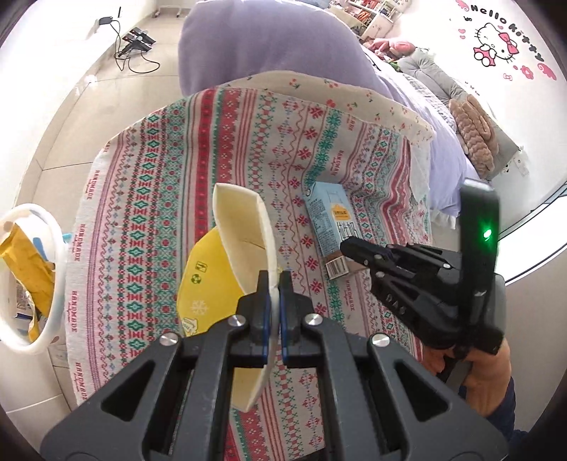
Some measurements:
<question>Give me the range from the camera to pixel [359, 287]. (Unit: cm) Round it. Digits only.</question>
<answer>27</answer>
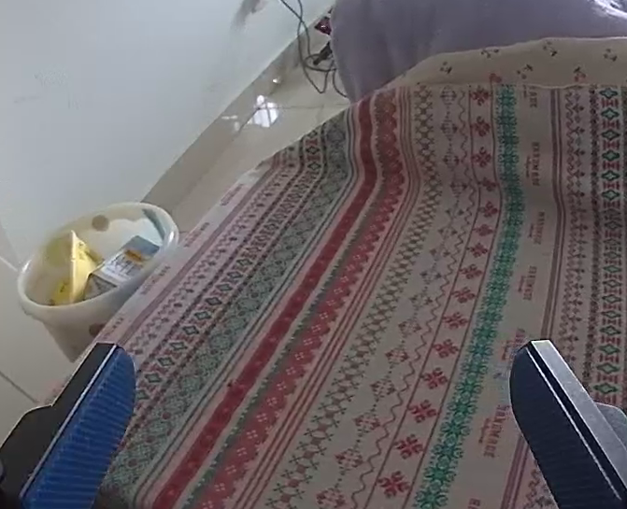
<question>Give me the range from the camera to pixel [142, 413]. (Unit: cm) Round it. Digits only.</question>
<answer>39</answer>
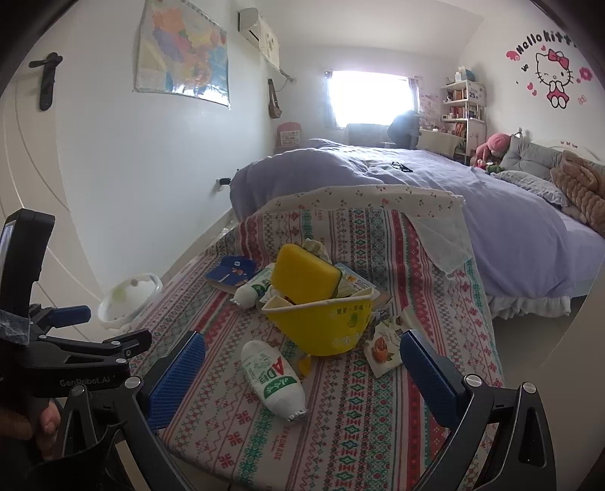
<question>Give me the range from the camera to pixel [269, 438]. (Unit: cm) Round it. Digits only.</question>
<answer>19</answer>
